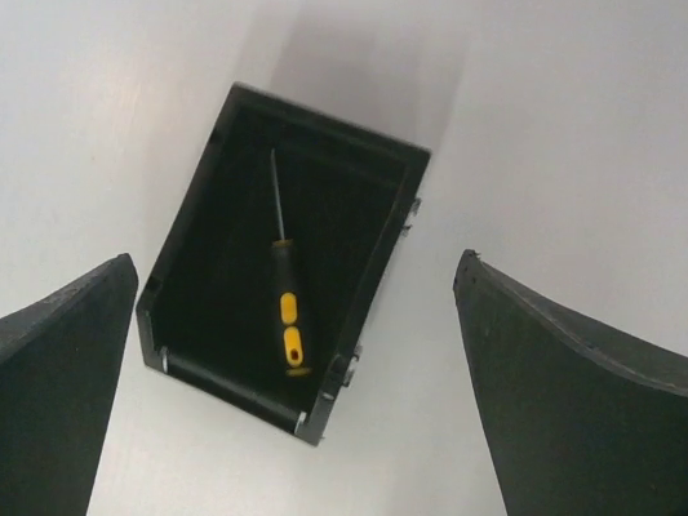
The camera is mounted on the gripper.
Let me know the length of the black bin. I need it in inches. 6.9
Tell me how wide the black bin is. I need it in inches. 4.5
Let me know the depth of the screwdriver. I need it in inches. 13.3
